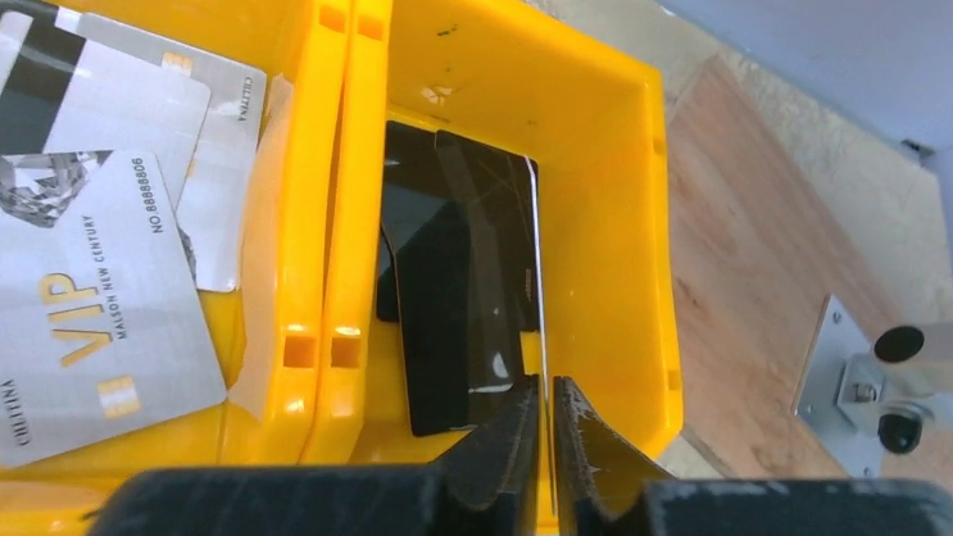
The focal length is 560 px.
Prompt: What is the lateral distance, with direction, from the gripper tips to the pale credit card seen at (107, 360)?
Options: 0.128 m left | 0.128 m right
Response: 0.128 m left

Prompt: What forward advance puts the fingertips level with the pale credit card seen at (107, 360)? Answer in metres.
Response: 0.013 m

